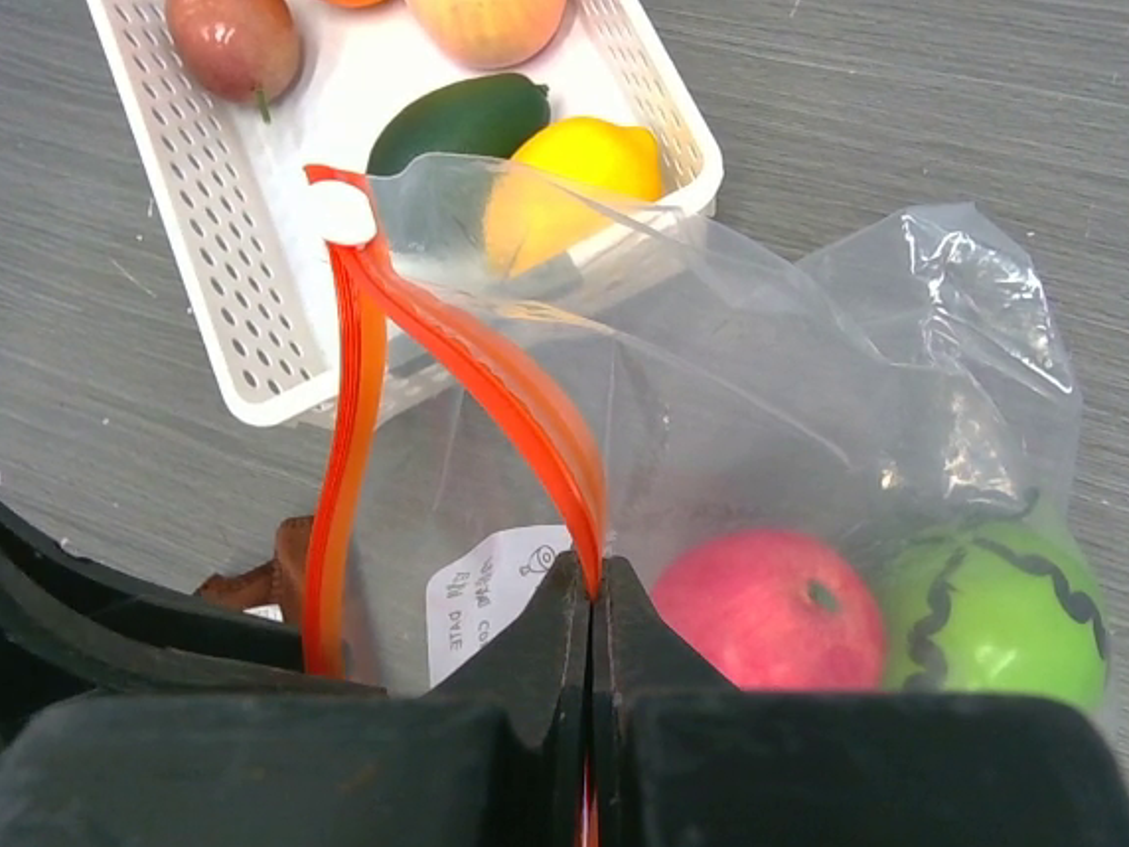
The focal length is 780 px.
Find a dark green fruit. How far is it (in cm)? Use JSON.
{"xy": [488, 115], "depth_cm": 33.3}
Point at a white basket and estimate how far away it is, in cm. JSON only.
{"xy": [225, 172], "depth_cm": 37.3}
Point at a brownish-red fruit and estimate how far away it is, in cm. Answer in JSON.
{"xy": [239, 44], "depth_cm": 36.6}
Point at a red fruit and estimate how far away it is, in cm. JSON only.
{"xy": [764, 603], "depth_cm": 25.1}
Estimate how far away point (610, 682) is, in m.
0.086
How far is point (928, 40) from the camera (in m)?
0.355
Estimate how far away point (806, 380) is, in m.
0.340
